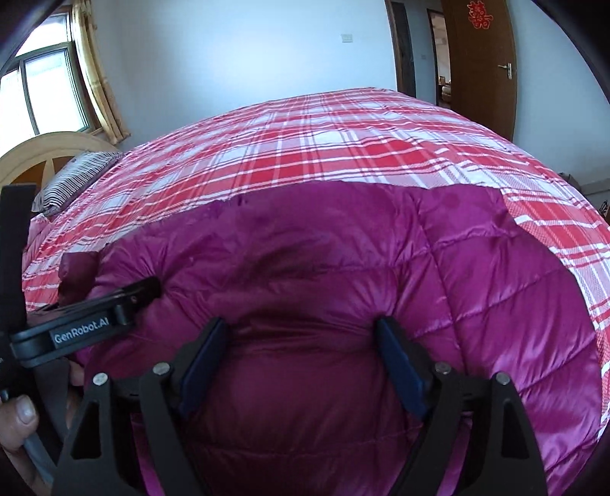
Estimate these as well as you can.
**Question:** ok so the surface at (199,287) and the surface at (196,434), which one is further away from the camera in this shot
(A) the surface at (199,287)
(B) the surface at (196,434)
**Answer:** A

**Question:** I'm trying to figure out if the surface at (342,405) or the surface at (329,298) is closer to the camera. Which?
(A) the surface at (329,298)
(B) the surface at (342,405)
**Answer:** B

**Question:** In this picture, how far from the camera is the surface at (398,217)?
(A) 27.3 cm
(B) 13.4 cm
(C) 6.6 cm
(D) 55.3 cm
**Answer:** B

